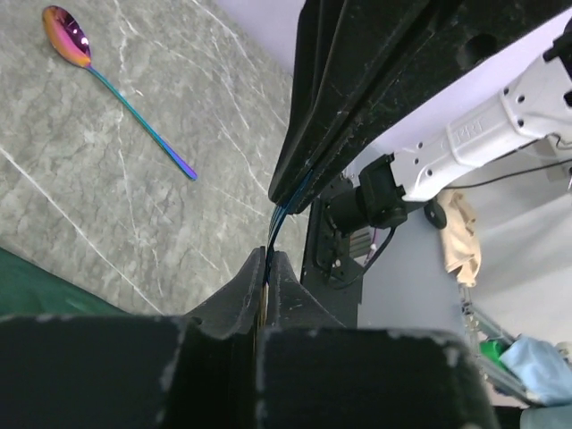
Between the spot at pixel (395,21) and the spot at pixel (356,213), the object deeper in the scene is the spot at pixel (356,213).
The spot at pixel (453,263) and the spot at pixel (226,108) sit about 64 cm from each other.
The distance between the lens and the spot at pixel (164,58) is 43 cm.
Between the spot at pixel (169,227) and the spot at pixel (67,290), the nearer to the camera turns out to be the spot at pixel (67,290).
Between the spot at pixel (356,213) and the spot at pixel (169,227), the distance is 27 cm.
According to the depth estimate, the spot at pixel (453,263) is 82 cm from the camera.
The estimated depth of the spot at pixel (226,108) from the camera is 48 cm.
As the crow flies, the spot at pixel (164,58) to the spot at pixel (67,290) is 31 cm.
